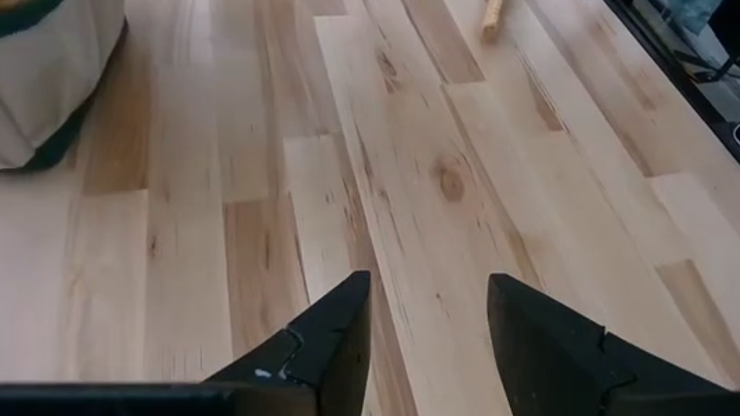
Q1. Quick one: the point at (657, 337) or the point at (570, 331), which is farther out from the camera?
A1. The point at (657, 337) is farther.

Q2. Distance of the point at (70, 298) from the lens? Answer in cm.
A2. It's about 25.1 cm away.

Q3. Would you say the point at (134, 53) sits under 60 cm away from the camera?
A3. yep

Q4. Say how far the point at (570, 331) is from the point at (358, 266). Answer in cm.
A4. Straight line: 20.8 cm.

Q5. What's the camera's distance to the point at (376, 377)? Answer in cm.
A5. That's 23.7 cm.

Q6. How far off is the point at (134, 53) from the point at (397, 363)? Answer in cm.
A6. It comes to 31.5 cm.

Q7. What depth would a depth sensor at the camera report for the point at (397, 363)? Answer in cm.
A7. It's roughly 24.2 cm from the lens.

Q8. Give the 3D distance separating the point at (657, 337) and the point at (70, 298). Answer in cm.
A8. Best guess: 33.9 cm.

